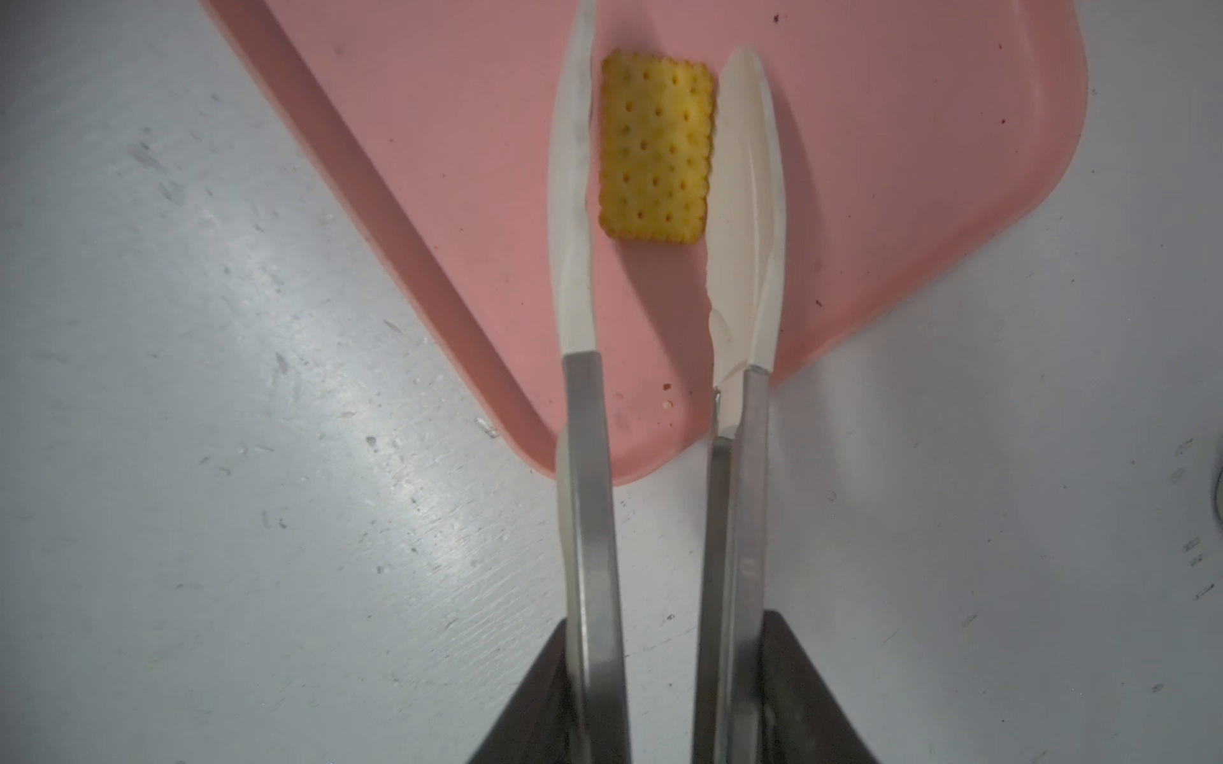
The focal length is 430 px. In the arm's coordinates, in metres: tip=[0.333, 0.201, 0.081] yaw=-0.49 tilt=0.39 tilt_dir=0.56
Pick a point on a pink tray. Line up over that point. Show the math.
Pink tray: pixel (932, 97)
Where the gripper would land: (613, 521)
Error right in the image ≈ 0.112 m
Error up in the image ≈ 0.143 m
Image right, in the arm's axes = (cos(yaw), sin(yaw)) = (cos(-0.49), sin(-0.49)) = (0.882, -0.471)
Image up, in the arm's axes = (-sin(yaw), cos(yaw)) = (0.471, 0.882)
Move = error right × image right + error up × image up = 0.112 × (0.882, -0.471) + 0.143 × (0.471, 0.882) = (0.166, 0.073) m
Target = tip + move = (0.333, 0.201) + (0.166, 0.073) = (0.499, 0.274) m
Distance to move = √(0.166² + 0.073²) = 0.181 m
Lined up before the move (within 0.02 m)? 0.181 ≥ 0.02, so no
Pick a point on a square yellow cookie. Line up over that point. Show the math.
Square yellow cookie: pixel (656, 120)
Where the gripper would land: (613, 521)
Error right in the image ≈ 0.010 m
Error up in the image ≈ 0.122 m
Image right, in the arm's axes = (cos(yaw), sin(yaw)) = (cos(-0.49), sin(-0.49)) = (0.882, -0.471)
Image up, in the arm's axes = (-sin(yaw), cos(yaw)) = (0.471, 0.882)
Move = error right × image right + error up × image up = 0.010 × (0.882, -0.471) + 0.122 × (0.471, 0.882) = (0.066, 0.103) m
Target = tip + move = (0.333, 0.201) + (0.066, 0.103) = (0.399, 0.304) m
Distance to move = √(0.066² + 0.103²) = 0.122 m
Lined up before the move (within 0.02 m)? 0.122 ≥ 0.02, so no
